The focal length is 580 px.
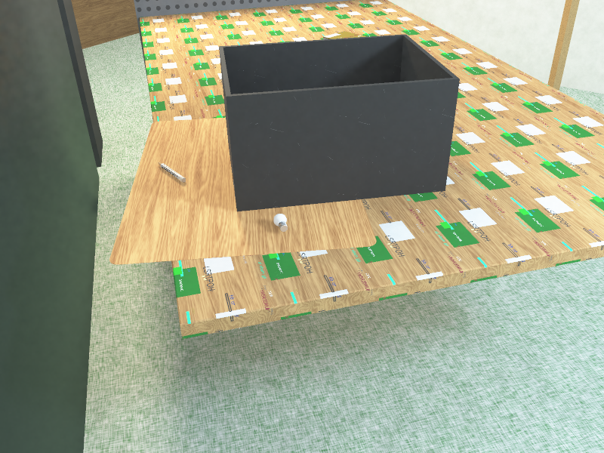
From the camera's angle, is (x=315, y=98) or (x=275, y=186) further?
(x=275, y=186)

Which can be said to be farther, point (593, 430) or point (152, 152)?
point (593, 430)

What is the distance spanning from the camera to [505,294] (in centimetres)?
194.9

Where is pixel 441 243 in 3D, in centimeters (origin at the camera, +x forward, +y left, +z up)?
(96.6, -23.2, -2.8)

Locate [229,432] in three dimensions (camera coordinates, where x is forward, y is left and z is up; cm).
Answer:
(150.6, 18.7, -53.6)

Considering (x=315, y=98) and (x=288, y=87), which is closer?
(x=315, y=98)

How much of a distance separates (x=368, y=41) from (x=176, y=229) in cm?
57.9

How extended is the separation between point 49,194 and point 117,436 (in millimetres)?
665

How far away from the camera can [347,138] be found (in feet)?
3.349

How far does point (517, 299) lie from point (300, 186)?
117.3 cm

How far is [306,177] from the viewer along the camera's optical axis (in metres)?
1.049

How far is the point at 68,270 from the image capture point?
164.5 cm

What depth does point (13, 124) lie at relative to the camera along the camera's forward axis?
130.3cm

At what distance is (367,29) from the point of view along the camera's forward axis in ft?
7.002

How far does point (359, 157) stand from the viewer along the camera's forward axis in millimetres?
1044

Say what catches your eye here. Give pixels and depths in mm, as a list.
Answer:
- bulb (281, 222): 998 mm
- pencil (172, 172): 1182 mm

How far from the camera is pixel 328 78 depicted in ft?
4.136

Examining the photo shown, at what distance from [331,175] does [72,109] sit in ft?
5.014
